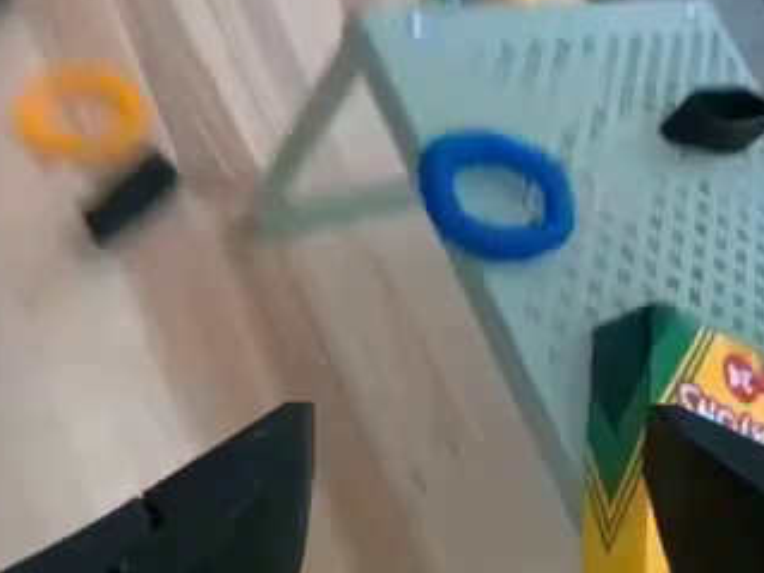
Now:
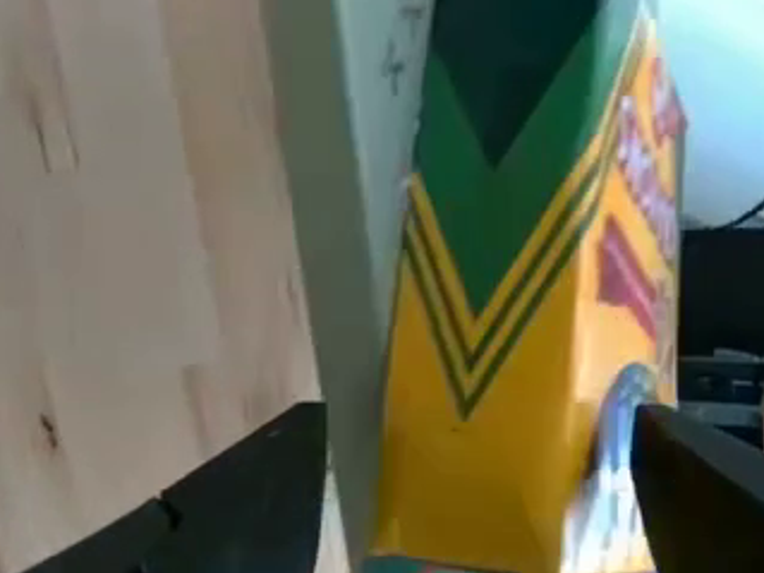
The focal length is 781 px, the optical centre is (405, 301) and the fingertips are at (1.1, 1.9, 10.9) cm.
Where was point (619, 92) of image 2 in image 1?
[677, 384]
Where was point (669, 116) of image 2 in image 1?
out of view
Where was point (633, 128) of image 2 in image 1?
[699, 400]
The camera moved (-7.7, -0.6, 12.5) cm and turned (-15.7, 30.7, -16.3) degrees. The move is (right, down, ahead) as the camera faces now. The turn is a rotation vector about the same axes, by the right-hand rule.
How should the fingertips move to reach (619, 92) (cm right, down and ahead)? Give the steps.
In image 1: (677, 384)
Lens distortion: small
Corrected for the turn = (677, 384) rotated by (15.7, -30.7, 16.3) degrees = (247, 178)
Disparity in x = 247 - 619 = -372 px
Pixels from centre = 247 - 405 = -158 px
Depth = (focal length * move right - pixels from centre * move ahead) / disparity = (781 * (-7.7) - (-158) * 12.5) / (-372) = (-6013.7 - (-1975)) / (-372) = -4038.7 / (-372) = 10.9 cm
Right of the camera = (x - centre x) * depth / focal length = (619 - 405) * 10.9 / 781 = 3.0 cm
Down from the camera = (y - centre y) * depth / focal length = (92 - 301) * 10.9 / 781 = -2.9 cm
Offset = (right, down, depth) - fingertips = (3.0, -2.9, 10.9) - (1.1, 1.9, 10.9) = (1.9, -4.8, 0.0) cm
Between the fingers? no
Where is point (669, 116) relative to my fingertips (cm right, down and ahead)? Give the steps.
In image 1: out of view, so can't triangulate
Estimated depth ~ 13.7 cm
Right of the camera = (x - centre x) * depth / focal length = (669 - 405) * 13.7 / 781 = 4.6 cm
Down from the camera = (y - centre y) * depth / focal length = (116 - 301) * 13.7 / 781 = -3.2 cm
Offset = (right, down, depth) - fingertips = (4.6, -3.2, 13.7) - (1.1, 1.9, 10.9) = (3.5, -5.1, 2.8) cm
Between the fingers? no
